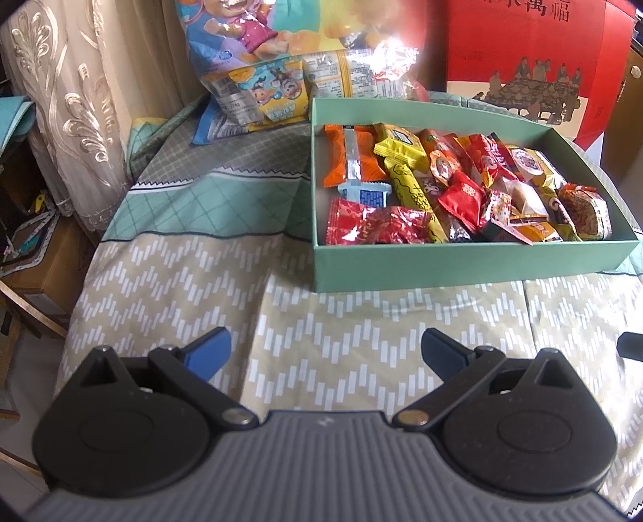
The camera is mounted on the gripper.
Prompt: Please give distance of the crinkled red wrapper located at 373,226 from the spot at 501,264. [inches] Answer in JSON.
Response: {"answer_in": 4.4}

Prompt: Distance of the orange packet located at 351,159 from the lens in inches? Answer in JSON.
Response: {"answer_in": 11.9}

Prompt: Next, the distance between the orange packet located at 351,159 and the yellow wrapper located at 406,176. [inches] Answer in JSON.
Response: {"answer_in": 2.4}

Prompt: What's the difference between how far the yellow wrapper located at 406,176 is and how far the crinkled red wrapper located at 373,226 is from the camera in inches? Answer in JSON.
Response: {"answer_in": 1.6}

Prompt: How far off is the spot at 515,145 from whoever took this picture in inches? Answer in JSON.
Response: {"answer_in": 14.5}

Prompt: Need depth of the spot at 574,339 from the camera. [inches] Answer in JSON.
Response: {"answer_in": 7.9}

Prompt: Taking depth into account, what's the distance between the spot at 487,289 and the spot at 368,143 in inches? Answer in JSON.
Response: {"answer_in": 8.0}

